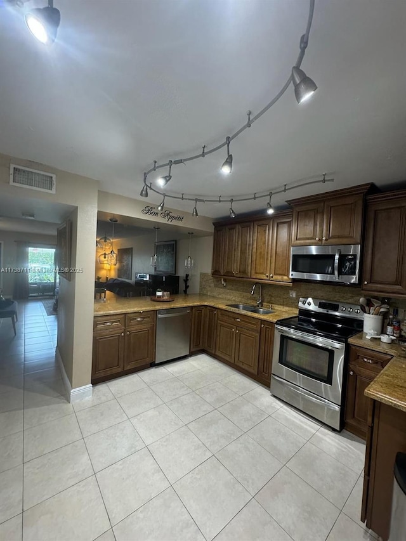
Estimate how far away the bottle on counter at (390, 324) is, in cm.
216.6
